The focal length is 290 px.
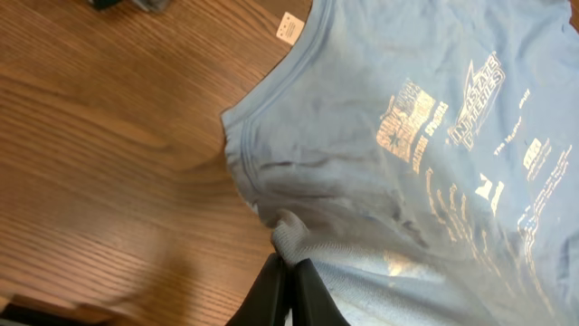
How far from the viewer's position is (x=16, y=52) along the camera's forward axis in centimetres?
24.1

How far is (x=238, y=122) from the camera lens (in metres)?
0.299

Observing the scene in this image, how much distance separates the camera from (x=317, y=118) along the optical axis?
319mm

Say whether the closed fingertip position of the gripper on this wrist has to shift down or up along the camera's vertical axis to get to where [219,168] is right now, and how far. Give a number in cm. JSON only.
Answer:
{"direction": "up", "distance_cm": 2.8}

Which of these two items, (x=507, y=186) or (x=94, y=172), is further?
(x=507, y=186)

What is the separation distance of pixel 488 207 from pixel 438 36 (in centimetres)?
24.3

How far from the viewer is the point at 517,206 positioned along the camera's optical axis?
1.380 feet

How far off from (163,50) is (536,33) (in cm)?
44.8

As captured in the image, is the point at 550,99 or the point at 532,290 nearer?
the point at 550,99

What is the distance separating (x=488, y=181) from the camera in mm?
399

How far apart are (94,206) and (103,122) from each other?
80 millimetres

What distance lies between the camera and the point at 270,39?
0.957 feet

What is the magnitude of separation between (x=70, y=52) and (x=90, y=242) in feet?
0.574

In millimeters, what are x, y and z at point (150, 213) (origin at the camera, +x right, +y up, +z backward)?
(-141, -50, -294)

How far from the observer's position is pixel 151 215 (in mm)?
294

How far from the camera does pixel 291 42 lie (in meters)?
0.297

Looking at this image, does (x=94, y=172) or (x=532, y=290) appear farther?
(x=532, y=290)

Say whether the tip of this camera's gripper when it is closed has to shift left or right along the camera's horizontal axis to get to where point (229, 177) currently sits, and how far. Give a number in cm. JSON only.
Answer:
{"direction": "left", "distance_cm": 6.4}

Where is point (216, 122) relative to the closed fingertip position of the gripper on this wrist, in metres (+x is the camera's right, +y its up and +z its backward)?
(-0.073, 0.075, -0.198)

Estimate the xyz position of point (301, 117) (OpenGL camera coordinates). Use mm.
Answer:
(11, 50, -315)

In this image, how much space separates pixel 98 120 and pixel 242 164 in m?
0.138

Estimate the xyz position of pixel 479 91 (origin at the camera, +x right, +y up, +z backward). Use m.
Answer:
(0.237, 0.091, -0.368)

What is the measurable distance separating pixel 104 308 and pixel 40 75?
0.756 ft

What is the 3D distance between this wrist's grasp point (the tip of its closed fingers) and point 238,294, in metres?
0.274

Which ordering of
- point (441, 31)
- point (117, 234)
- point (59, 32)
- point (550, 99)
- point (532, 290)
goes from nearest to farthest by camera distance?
point (59, 32)
point (117, 234)
point (441, 31)
point (550, 99)
point (532, 290)

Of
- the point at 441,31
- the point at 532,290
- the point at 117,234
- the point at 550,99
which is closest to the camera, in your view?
the point at 117,234

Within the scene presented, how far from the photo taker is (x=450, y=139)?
0.369m
